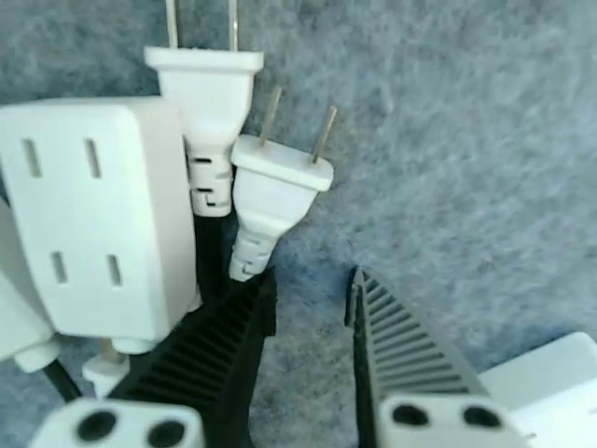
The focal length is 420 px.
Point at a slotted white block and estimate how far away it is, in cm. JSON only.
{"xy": [94, 167], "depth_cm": 8.4}
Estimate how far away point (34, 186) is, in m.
0.084
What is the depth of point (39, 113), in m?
0.079
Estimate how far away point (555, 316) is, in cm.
13.1
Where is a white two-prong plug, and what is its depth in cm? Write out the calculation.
Pixel: (278, 182)
Opposite edges: (234, 183), (329, 187)
Apparent size = sqrt((329 - 234)**2 + (187 - 183)**2) = 95 px
Real size ~ 2.5 cm
Depth = focal length * real size / apparent size = 420 * 2.5 / 95 = 11.1 cm
